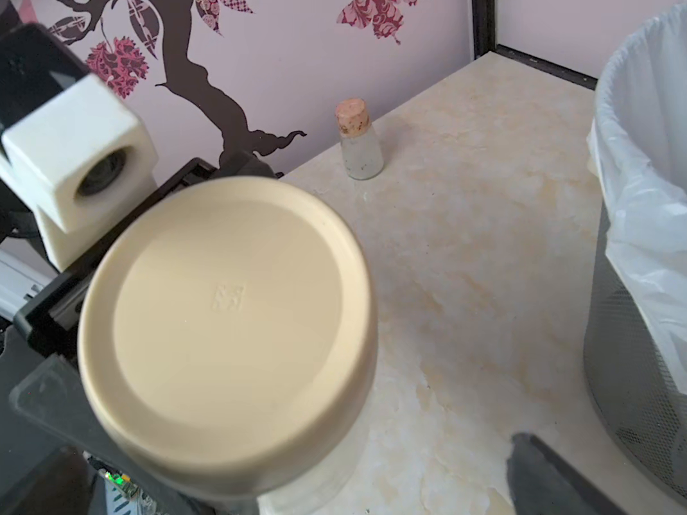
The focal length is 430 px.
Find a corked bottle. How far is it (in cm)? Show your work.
Location: (358, 139)
Endpoints: (348, 99), (367, 178)
Size in the image = sqrt((367 - 348)^2 + (178 - 99)^2) = 81 px
Real size: about 12.0 cm
Distance = focal length * real size / size in the image = 430 * 12.0 / 81 = 63.7 cm
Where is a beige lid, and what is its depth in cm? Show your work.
Location: (230, 323)
Endpoints: (124, 233), (342, 437)
Size in the image = sqrt((342 - 124)^2 + (437 - 233)^2) = 299 px
Real size: about 8.1 cm
Distance = focal length * real size / size in the image = 430 * 8.1 / 299 = 11.6 cm
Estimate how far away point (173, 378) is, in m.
0.108
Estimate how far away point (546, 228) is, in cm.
53.7
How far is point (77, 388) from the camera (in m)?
0.147
